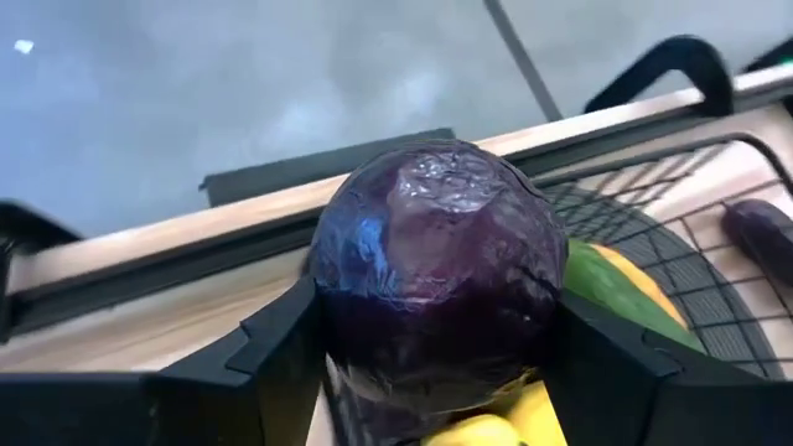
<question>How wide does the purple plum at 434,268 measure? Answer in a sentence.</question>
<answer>The real-world width of the purple plum at 434,268 is close to 5.6 centimetres.</answer>
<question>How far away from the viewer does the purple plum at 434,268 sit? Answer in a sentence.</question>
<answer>The purple plum at 434,268 has a depth from the camera of 7.8 centimetres.</answer>
